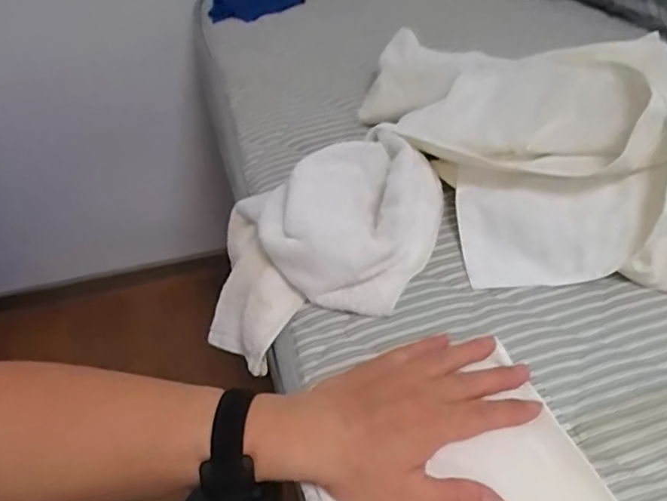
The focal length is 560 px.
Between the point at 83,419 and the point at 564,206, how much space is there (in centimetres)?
45.8

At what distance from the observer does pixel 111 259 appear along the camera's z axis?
5.048ft

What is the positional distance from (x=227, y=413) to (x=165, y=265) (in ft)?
4.293

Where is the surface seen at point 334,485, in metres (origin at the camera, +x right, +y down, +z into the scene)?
(0.000, 0.161, 0.384)

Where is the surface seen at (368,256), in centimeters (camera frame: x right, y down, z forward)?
(3.2, 0.5, 50.6)

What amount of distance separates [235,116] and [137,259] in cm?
92.2

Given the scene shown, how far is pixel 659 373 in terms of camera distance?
48.0cm

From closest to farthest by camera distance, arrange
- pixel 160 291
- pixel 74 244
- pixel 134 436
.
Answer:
1. pixel 134 436
2. pixel 74 244
3. pixel 160 291

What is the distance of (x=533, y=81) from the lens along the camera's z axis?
1.996 ft

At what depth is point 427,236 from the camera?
0.569 meters

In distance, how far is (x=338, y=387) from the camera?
0.429 meters

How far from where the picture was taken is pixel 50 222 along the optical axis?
4.509ft

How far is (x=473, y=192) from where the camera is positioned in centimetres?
58.9

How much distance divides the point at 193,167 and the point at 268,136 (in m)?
0.590

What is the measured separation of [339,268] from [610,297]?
260mm

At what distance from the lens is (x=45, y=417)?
13.45 inches

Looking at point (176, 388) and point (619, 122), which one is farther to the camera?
point (619, 122)

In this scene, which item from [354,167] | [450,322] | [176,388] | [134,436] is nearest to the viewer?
[134,436]

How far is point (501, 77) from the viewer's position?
2.092ft

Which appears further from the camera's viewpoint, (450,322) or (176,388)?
(450,322)

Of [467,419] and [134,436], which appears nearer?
[134,436]

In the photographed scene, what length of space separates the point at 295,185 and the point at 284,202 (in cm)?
2.1

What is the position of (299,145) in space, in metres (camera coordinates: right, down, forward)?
(-0.044, -0.137, 0.724)
